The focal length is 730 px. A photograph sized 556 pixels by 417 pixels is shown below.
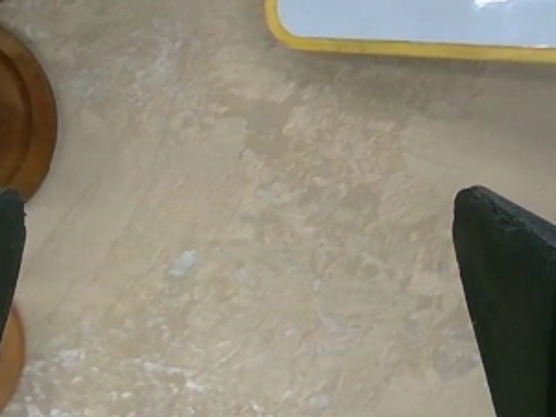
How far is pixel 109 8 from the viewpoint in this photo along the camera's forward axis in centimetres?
34.4

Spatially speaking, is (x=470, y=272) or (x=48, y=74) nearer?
(x=470, y=272)

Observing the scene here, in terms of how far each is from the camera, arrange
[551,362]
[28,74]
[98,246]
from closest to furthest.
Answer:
[551,362], [28,74], [98,246]

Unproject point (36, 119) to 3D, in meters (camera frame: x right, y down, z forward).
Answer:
(-0.114, -0.042, 0.335)

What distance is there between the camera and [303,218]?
367mm

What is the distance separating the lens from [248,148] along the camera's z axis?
14.17 inches

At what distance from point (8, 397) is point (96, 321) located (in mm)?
54

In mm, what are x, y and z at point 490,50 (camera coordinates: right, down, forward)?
(85, -63, 289)

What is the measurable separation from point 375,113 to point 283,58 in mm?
54

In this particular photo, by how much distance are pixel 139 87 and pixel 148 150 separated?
3.1 centimetres

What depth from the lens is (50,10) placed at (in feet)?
1.117

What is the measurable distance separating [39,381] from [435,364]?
7.75 inches

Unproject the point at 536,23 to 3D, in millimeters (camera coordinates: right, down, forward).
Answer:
(101, -72, 280)

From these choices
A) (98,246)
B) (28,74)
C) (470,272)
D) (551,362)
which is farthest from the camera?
(98,246)

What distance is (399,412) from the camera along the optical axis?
0.383 metres

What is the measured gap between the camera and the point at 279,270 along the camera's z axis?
368 mm

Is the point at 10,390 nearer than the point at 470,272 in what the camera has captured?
No

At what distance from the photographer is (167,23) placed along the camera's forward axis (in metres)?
0.348

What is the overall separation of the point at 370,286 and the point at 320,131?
0.269ft

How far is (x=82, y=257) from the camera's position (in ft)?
1.163

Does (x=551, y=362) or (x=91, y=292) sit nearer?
(x=551, y=362)

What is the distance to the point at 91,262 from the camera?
1.166ft

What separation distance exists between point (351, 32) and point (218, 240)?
12.2 centimetres
